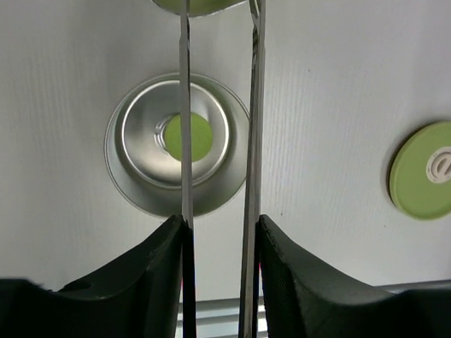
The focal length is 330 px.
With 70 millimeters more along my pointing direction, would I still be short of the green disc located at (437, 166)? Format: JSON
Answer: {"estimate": true}
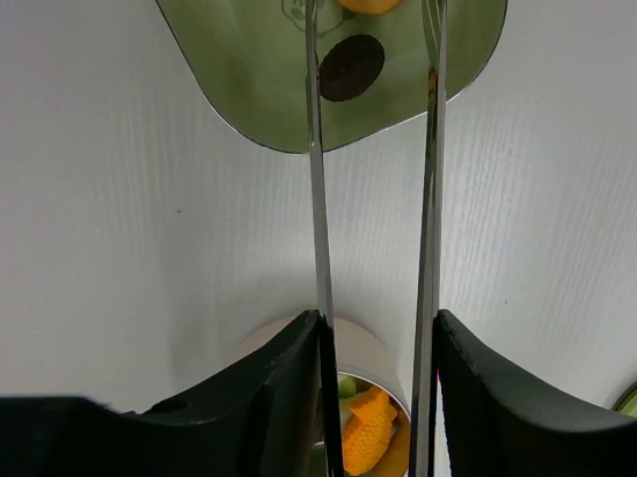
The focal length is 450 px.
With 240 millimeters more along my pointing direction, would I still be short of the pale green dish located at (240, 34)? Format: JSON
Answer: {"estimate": false}
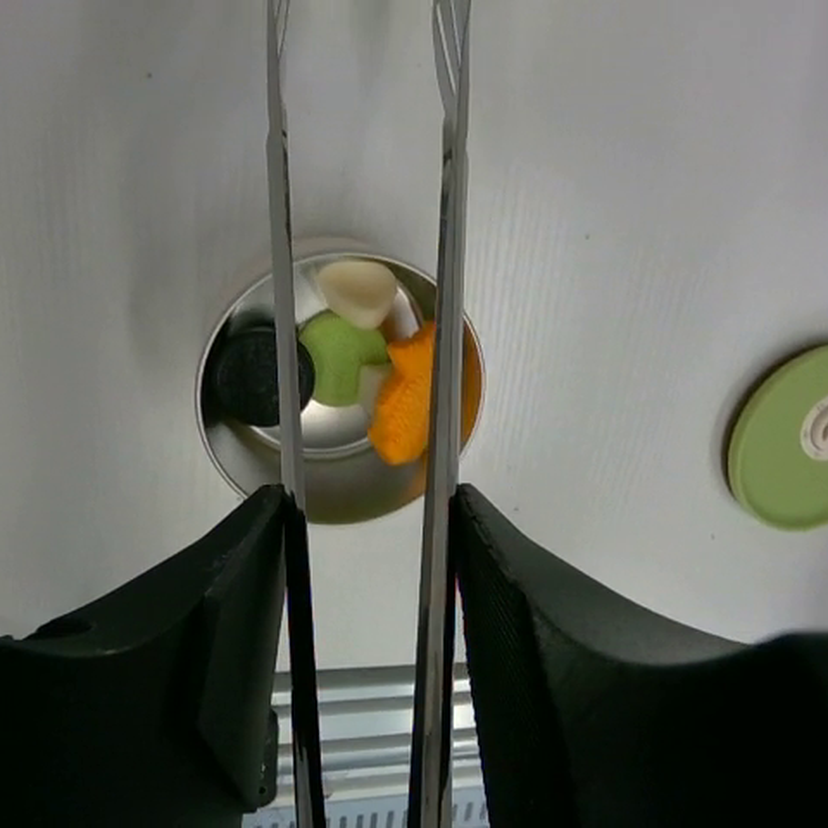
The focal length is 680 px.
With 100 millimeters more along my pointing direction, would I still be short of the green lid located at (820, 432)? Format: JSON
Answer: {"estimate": true}
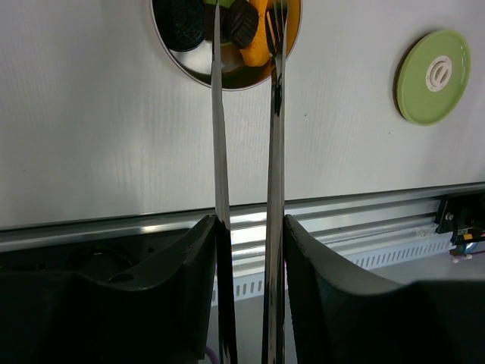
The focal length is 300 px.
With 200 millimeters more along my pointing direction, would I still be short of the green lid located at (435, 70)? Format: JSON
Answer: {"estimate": true}
